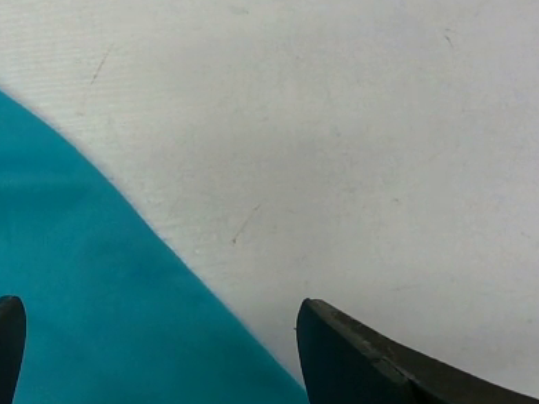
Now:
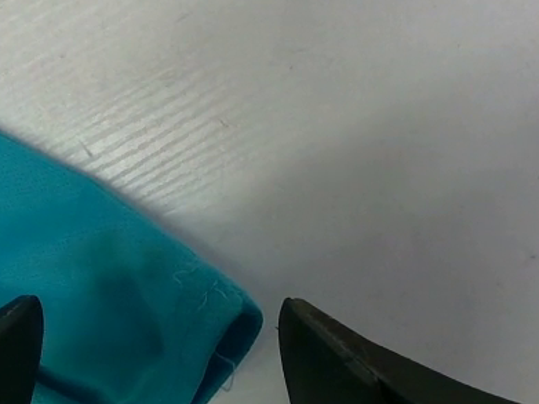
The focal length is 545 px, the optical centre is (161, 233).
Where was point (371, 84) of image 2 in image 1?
[516, 386]
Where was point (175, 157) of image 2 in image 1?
hidden
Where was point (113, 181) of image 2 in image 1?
hidden
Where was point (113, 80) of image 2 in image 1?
hidden
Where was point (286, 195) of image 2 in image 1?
out of view
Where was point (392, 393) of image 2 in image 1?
on the gripper
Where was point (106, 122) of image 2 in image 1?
hidden
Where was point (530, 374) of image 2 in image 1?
out of view
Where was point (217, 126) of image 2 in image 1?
hidden
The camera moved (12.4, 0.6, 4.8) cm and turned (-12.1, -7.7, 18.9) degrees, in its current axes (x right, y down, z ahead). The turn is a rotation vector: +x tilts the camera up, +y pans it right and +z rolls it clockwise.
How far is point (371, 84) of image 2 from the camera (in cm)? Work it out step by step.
Same point in image 1: (516, 386)
Lens distortion: too large to triangulate
Depth by eye ≈ 16.2 cm
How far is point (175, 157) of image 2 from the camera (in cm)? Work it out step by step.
Same point in image 1: hidden, so can't triangulate
Depth by eye ≈ 17.3 cm
